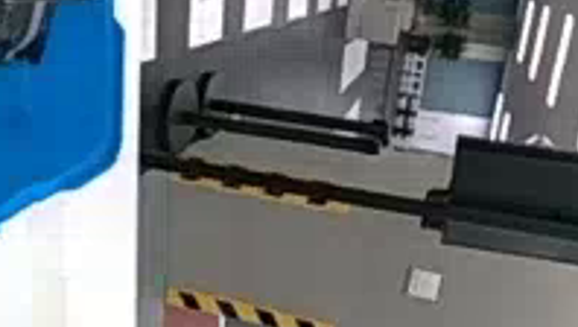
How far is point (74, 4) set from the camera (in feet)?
1.682

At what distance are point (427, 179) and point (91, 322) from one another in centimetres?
229.1

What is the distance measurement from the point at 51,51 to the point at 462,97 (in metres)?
11.797

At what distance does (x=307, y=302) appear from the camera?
2806mm

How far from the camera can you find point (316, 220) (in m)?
2.691

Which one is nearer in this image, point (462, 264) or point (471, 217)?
point (471, 217)

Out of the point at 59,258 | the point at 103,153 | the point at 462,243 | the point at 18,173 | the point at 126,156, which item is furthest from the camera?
the point at 462,243

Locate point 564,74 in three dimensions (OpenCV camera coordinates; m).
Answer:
(3.355, -1.085, 7.475)

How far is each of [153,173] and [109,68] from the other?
216.2cm

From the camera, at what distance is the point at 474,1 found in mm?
11650

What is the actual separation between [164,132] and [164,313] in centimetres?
90.0

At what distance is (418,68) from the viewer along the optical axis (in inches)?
445.54

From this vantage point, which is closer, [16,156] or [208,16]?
[16,156]

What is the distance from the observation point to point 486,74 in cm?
1167.9

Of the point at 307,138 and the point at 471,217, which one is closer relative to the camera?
the point at 471,217

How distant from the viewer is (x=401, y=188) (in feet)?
8.895

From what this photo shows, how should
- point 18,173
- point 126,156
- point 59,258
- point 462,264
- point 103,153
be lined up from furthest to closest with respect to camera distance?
point 462,264 > point 126,156 > point 59,258 > point 103,153 > point 18,173

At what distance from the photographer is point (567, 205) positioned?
1.713 meters

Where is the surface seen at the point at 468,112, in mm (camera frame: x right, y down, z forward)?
(3390, -963, 11718)

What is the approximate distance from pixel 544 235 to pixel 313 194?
2.170ft

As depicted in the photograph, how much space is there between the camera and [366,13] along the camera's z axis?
715.2 cm

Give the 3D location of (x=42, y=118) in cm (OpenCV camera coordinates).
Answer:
(-20.4, -3.8, 54.0)

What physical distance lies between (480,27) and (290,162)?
9.803 meters
